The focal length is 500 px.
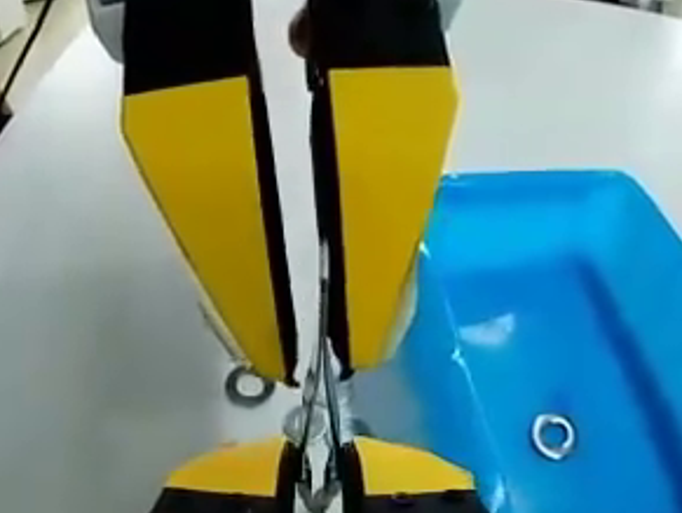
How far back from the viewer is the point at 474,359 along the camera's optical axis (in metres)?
0.194

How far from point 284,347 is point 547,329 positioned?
0.546 feet

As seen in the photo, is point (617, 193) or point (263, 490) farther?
point (617, 193)

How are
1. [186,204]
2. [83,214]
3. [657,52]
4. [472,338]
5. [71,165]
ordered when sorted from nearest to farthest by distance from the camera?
[186,204] → [472,338] → [83,214] → [71,165] → [657,52]

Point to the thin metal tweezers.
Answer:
[322,406]

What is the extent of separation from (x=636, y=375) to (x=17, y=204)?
342 mm

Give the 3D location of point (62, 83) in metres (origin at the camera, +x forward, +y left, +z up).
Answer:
(0.369, 0.247, 0.150)

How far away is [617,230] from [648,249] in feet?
0.073

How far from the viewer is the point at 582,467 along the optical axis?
159mm

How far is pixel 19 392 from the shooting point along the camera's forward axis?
0.564ft

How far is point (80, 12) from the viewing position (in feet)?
8.946

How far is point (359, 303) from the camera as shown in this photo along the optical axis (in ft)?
0.240

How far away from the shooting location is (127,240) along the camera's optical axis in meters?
0.238

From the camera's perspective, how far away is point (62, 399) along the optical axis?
173 mm

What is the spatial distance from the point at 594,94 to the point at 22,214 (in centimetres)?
44.7

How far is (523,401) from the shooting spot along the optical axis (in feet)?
0.590

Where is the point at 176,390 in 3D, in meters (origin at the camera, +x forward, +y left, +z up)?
(0.182, 0.064, -0.053)

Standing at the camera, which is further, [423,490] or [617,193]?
[617,193]
